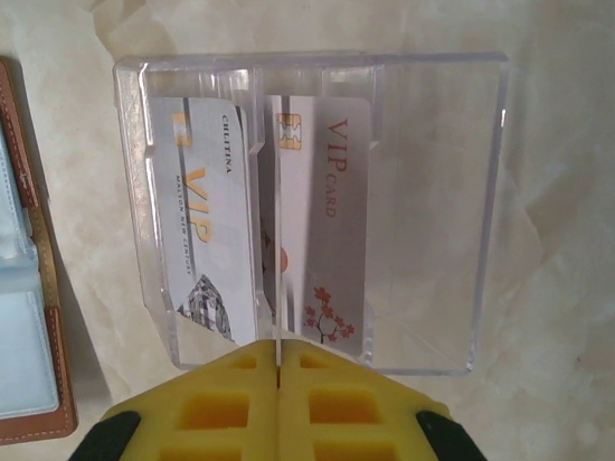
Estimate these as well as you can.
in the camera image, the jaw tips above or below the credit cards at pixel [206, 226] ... below
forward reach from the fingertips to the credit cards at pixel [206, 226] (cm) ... 6
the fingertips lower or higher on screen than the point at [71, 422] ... higher
